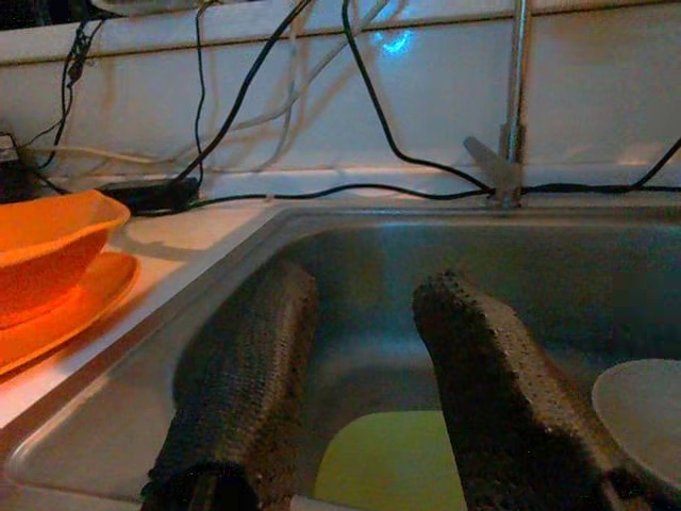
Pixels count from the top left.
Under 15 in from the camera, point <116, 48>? No
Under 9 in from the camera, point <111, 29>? No
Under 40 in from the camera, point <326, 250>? Yes
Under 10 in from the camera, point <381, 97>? No
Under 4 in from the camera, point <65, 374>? No
